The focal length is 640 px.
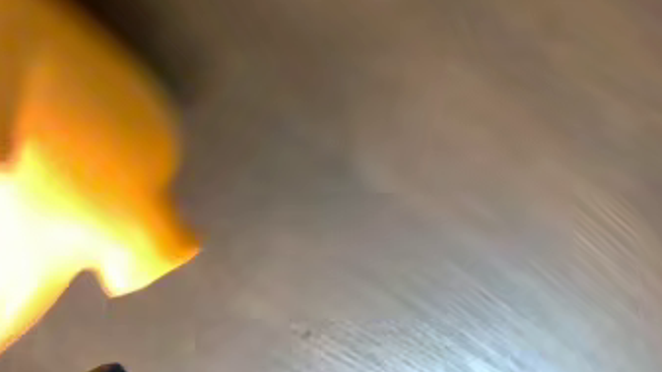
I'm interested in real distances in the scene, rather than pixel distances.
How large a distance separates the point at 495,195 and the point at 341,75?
0.219 feet

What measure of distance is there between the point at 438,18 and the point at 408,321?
0.366ft

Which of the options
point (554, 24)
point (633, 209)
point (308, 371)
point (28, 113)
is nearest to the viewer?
point (28, 113)

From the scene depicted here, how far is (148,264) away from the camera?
0.171 m

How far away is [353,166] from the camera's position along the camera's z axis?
21.8 cm

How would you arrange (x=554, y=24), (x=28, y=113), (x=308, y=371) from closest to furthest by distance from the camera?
(x=28, y=113)
(x=554, y=24)
(x=308, y=371)

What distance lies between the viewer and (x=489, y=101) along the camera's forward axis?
0.206 meters

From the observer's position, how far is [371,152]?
0.216 metres

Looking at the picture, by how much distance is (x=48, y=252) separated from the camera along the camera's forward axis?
0.170 meters

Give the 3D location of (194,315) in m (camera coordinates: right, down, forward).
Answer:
(-0.048, 0.047, 0.244)

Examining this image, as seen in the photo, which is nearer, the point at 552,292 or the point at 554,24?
the point at 554,24

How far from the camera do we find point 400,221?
224 mm

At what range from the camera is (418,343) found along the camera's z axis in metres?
0.242

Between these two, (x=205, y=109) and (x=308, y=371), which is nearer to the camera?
(x=205, y=109)

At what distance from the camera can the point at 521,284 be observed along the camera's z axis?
22.9 cm

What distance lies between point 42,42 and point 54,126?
0.021 m

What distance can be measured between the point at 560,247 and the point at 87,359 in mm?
177

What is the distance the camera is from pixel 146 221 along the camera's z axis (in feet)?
0.552

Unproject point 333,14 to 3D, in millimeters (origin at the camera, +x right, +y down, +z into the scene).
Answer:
(2, -53, 200)

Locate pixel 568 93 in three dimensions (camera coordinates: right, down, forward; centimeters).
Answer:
(7.9, -3.1, 20.2)

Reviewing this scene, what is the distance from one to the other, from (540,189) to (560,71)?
0.042 meters

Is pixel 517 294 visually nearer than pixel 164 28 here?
No

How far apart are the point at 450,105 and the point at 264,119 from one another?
0.198 ft
